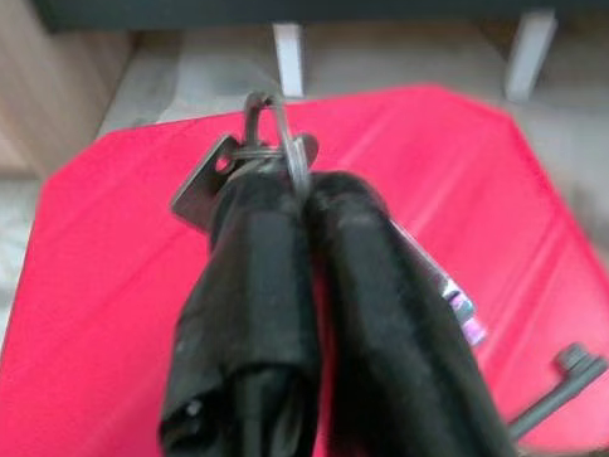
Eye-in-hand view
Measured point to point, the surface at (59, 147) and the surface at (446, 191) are 74 cm apart.
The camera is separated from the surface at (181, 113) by 95 cm.
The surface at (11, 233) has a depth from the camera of 81 cm.
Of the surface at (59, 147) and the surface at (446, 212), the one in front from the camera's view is the surface at (446, 212).
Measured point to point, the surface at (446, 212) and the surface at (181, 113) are 80 cm apart.
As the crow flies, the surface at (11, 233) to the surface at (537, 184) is 82 cm.
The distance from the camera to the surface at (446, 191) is 24 cm.
